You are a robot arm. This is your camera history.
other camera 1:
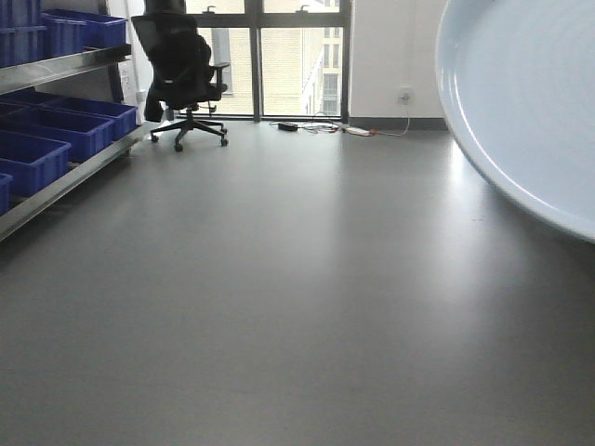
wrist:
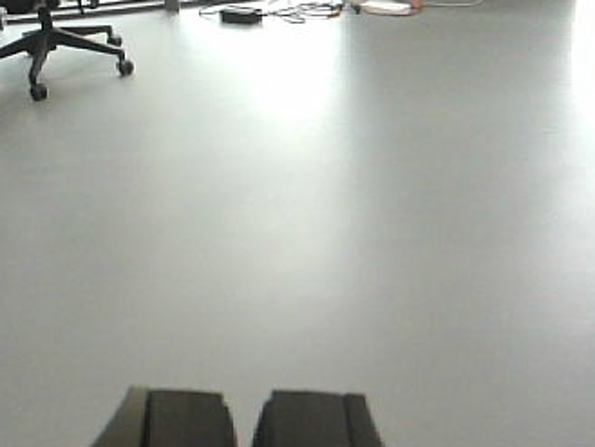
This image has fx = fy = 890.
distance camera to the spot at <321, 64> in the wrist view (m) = 3.34
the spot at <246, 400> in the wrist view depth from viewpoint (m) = 1.66
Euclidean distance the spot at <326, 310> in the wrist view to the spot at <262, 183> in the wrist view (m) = 0.67
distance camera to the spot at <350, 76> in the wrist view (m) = 3.19
